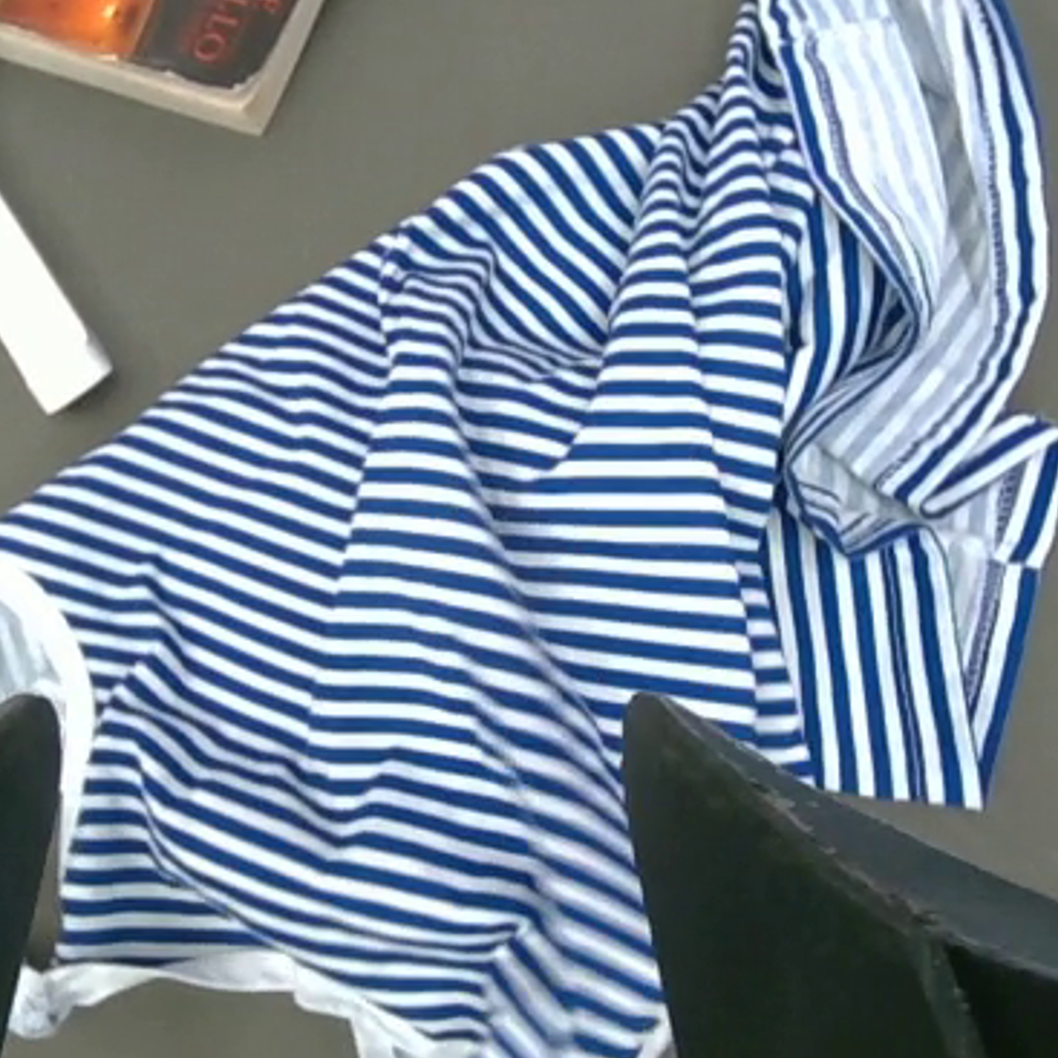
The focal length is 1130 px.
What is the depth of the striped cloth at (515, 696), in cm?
35.9
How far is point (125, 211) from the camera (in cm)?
45.9
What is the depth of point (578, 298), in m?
0.39
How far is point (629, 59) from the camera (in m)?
0.43
